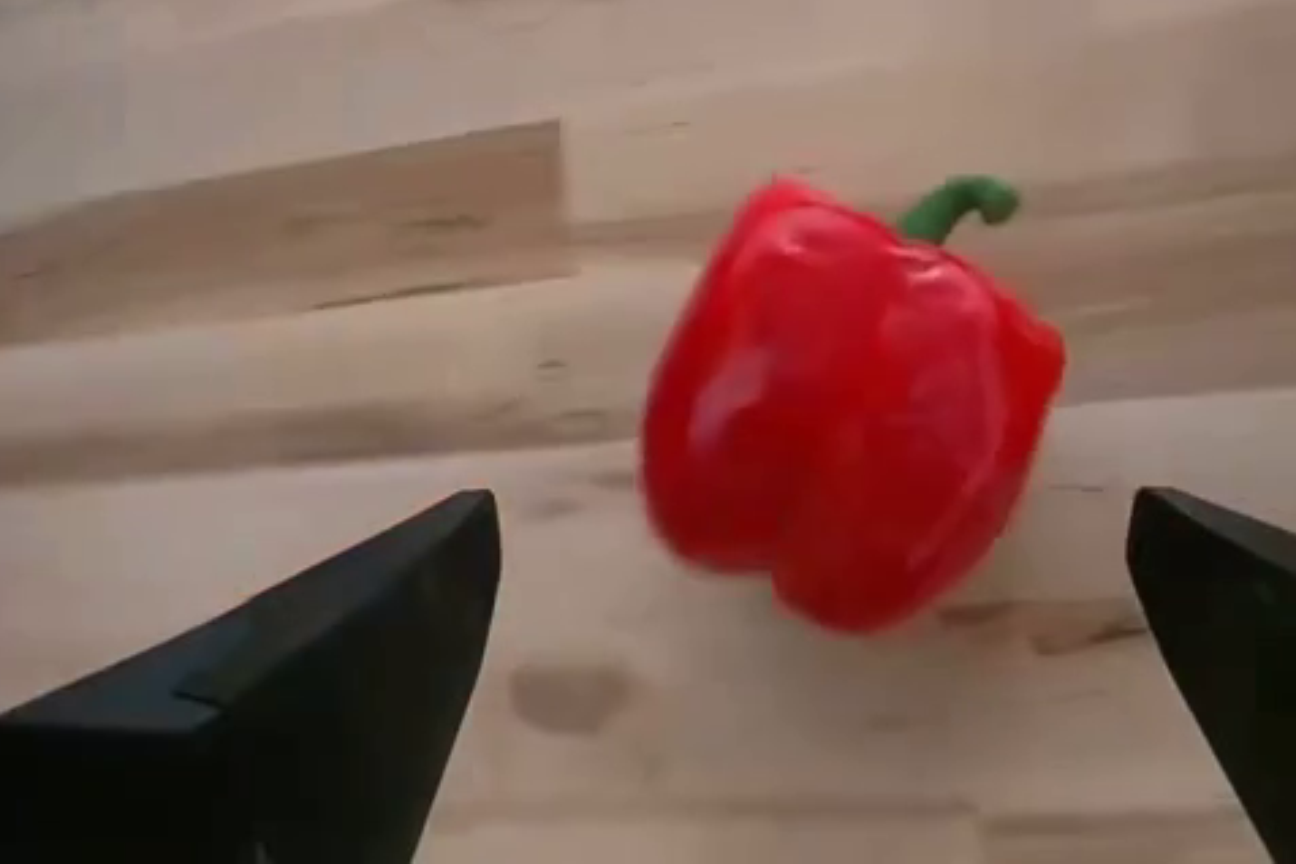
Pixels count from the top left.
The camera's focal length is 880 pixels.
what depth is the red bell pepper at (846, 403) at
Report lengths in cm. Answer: It's roughly 16.1 cm from the lens.
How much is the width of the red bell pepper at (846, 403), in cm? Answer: 7.3 cm wide.
